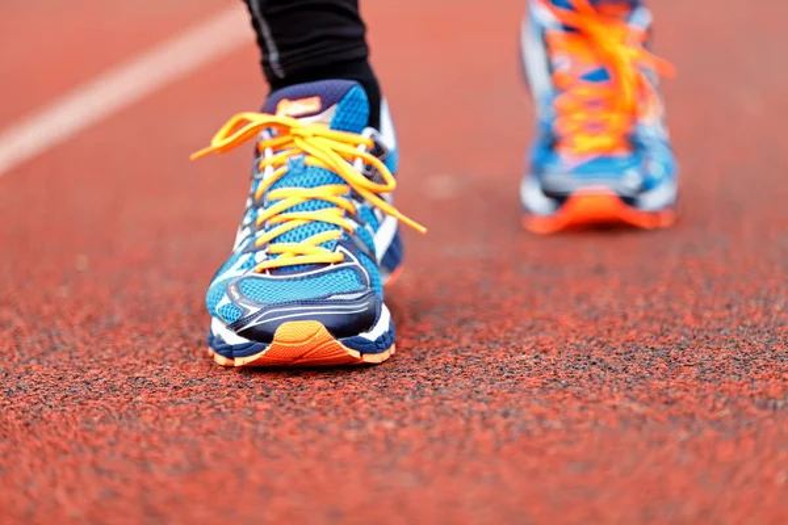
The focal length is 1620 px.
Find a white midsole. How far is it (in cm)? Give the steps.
Location: (239, 340)
Endpoints: (213, 334), (390, 323)
Size in pixels = √((390 − 213)² + (334 − 323)²) = 177 px
Actual size ≈ 10.6 cm
Distance from the camera = focal length × actual size ÷ size in pixels = 1620 × 10.6 ÷ 177 = 97.0 cm
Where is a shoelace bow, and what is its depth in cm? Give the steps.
Location: (292, 197)
Endpoints: (229, 121), (423, 231)
Size in pixels = √((423 − 229)² + (231 − 121)²) = 223 px
Actual size ≈ 14.1 cm
Distance from the camera = focal length × actual size ÷ size in pixels = 1620 × 14.1 ÷ 223 = 102.4 cm
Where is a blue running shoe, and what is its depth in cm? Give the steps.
Location: (309, 235)
Endpoints: (293, 364), (330, 80)
Size in pixels = √((330 − 293)² + (364 − 80)²) = 286 px
Actual size ≈ 17.8 cm
Distance from the camera = focal length × actual size ÷ size in pixels = 1620 × 17.8 ÷ 286 = 100.8 cm
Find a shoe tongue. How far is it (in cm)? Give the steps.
Location: (298, 175)
Endpoints: (294, 271), (327, 80)
Size in pixels = √((327 − 294)² + (271 − 80)²) = 194 px
Actual size ≈ 12.3 cm
Distance from the camera = focal length × actual size ÷ size in pixels = 1620 × 12.3 ÷ 194 = 102.7 cm
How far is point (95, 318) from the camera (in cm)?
111.5
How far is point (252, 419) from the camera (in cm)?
89.2
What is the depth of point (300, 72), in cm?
105.1
